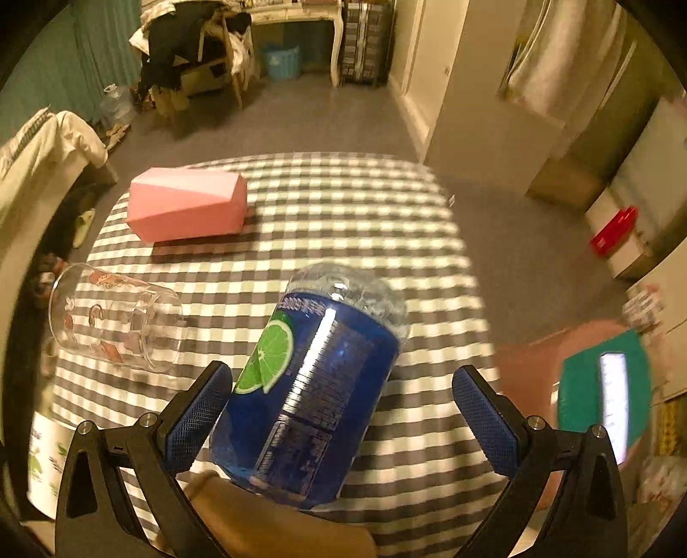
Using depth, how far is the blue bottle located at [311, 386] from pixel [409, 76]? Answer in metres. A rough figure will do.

1.76

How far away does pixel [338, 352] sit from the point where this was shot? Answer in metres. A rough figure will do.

0.10

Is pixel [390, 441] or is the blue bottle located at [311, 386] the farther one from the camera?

pixel [390, 441]

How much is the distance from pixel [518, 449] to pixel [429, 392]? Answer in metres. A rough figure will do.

0.10

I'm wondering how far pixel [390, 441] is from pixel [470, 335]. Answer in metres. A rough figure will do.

0.09

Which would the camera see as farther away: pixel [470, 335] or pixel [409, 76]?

pixel [409, 76]

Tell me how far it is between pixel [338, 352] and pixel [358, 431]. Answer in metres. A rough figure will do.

0.04

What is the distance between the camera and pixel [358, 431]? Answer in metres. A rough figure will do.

0.10

